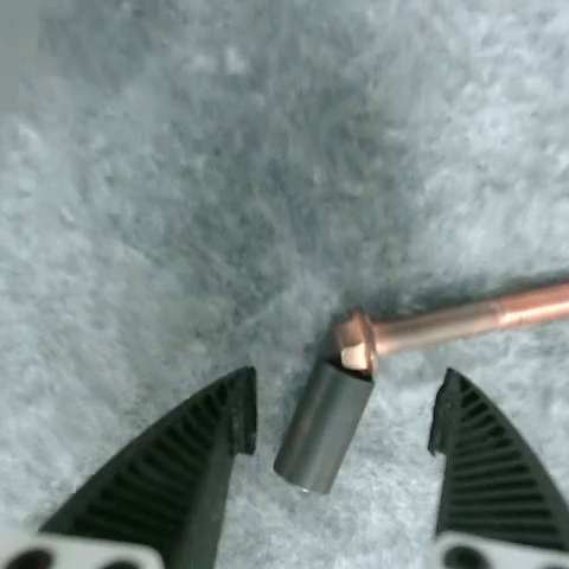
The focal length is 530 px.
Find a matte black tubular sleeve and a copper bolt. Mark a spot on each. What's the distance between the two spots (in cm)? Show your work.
Matte black tubular sleeve: pixel (320, 433), depth: about 14.4 cm
Copper bolt: pixel (362, 338), depth: about 14.2 cm
Offset in the image plane: about 2.8 cm
Depth offset = 14.4 - 14.2 = 0.2 cm
Total distance = sqrt(offset in the image plane^2 + depth offset^2) = sqrt(2.8^2 + 0.2^2) = 2.8 cm
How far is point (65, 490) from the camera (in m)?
0.160
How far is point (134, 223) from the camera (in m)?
0.155
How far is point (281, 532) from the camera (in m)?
0.159
